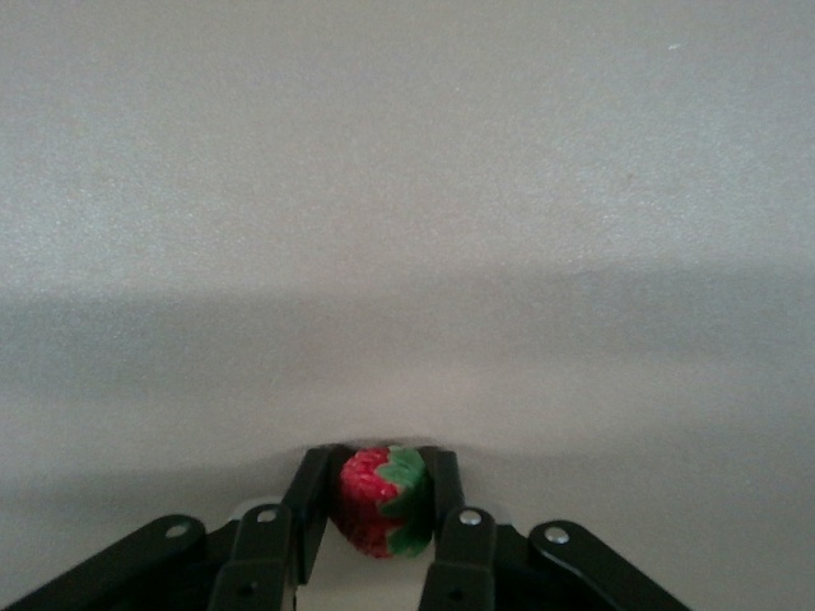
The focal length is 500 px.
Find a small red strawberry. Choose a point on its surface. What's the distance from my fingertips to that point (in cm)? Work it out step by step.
Where the fingertips would meet: at (380, 497), depth ≈ 16.4 cm
Small red strawberry: at (383, 503), depth ≈ 13.2 cm
Forward = object depth − fingertip depth = 13.2 − 16.4 = -3.2 cm
Right of the fingertips ≈ 0.3 cm
Down from the fingertips ≈ -1.1 cm
Distance = √(forward² + right² + down²) = √((-3.2)² + 0.3² + (-1.1)²) = 3.4 cm
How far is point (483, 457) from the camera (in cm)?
15.8
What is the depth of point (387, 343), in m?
0.15
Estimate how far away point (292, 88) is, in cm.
14.5
